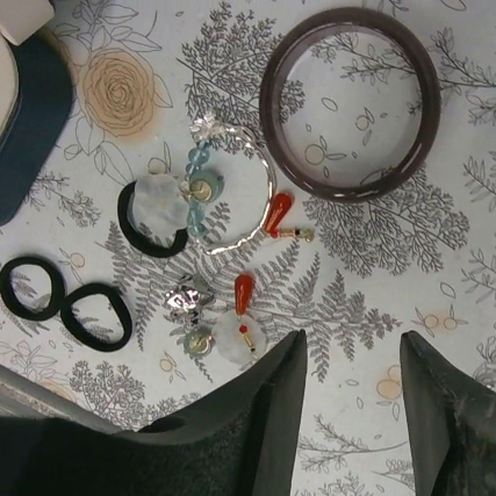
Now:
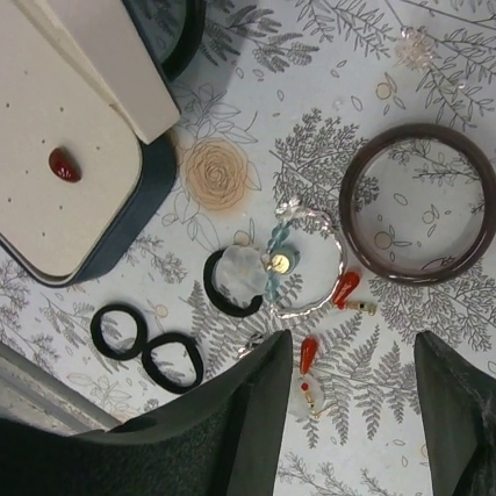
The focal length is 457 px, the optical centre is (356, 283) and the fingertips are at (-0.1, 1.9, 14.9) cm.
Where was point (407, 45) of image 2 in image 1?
out of view
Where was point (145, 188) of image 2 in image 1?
[30, 109]
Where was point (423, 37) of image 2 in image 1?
out of view
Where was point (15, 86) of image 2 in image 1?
out of view
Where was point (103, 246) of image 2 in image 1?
out of view
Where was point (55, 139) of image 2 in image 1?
out of view
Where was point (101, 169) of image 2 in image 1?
out of view
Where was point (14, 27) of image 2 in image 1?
out of view
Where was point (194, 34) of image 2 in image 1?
out of view
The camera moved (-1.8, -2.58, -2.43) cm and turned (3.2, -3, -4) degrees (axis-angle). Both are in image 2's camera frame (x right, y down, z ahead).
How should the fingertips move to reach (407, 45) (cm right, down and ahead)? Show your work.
In image 1: out of view, so can't triangulate
Depth by eye ~ 21.0 cm
Right of the camera ~ 2.4 cm
Down from the camera ~ -11.1 cm
From the fingertips = (right, down, depth) - fingertips = (2.4, -11.1, 21.0) - (-0.1, 1.9, 14.9) = (2.5, -13.0, 6.1) cm
Between the fingers? no
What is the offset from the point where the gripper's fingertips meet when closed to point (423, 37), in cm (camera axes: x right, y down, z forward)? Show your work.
In image 1: out of view, so can't triangulate
Depth by eye ~ 20.8 cm
Right of the camera ~ 3.1 cm
Down from the camera ~ -11.4 cm
From the fingertips = (right, down, depth) - fingertips = (3.1, -11.4, 20.8) - (-0.1, 1.9, 14.9) = (3.2, -13.3, 5.9) cm
Between the fingers? no
